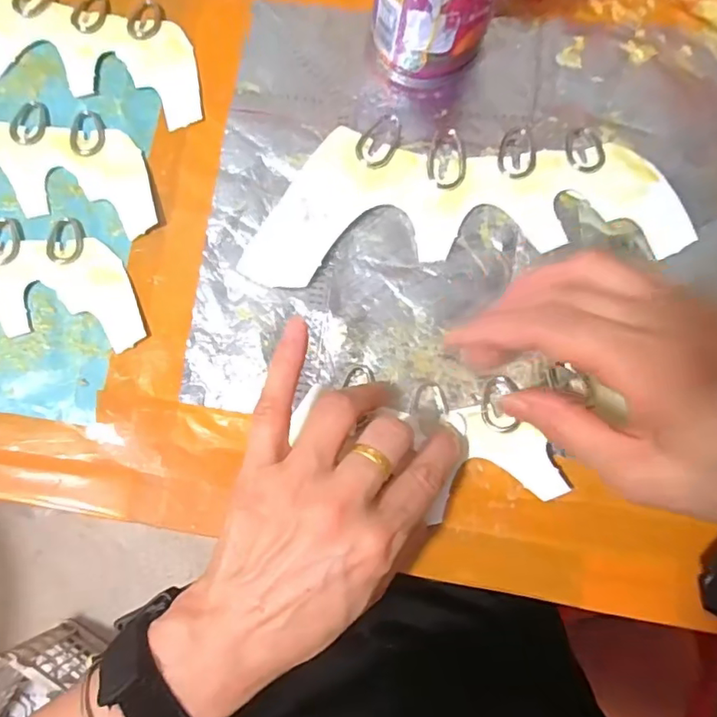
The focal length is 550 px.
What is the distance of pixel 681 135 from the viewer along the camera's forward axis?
0.34m

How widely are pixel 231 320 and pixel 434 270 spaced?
0.11 metres

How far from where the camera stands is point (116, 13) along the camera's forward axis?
334 millimetres

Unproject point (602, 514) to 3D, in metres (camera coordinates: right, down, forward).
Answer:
(0.116, 0.078, 0.284)

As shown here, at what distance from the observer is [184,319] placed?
0.954 ft

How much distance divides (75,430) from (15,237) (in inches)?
4.57

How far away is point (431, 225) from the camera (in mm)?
318

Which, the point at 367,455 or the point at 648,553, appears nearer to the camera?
the point at 367,455

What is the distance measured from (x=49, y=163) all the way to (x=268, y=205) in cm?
12.9

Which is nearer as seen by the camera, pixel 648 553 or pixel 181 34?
pixel 648 553

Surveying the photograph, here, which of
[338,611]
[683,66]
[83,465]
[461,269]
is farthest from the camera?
[683,66]

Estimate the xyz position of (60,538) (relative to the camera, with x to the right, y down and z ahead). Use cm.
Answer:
(-51.7, 31.2, 86.3)

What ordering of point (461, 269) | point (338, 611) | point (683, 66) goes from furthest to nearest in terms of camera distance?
point (683, 66) > point (461, 269) > point (338, 611)

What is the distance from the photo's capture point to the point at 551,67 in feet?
1.15

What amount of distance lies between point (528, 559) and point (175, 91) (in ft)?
1.05

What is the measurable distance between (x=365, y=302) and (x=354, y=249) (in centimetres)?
3.2

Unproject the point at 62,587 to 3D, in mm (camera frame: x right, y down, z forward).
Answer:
(-508, 393, 846)

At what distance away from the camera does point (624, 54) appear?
35.0 centimetres

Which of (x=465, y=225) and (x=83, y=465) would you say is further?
(x=465, y=225)

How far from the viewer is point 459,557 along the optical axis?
0.929 ft

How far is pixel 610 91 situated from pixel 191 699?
37.3 cm

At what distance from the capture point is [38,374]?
0.28m

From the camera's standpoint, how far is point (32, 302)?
0.29 metres
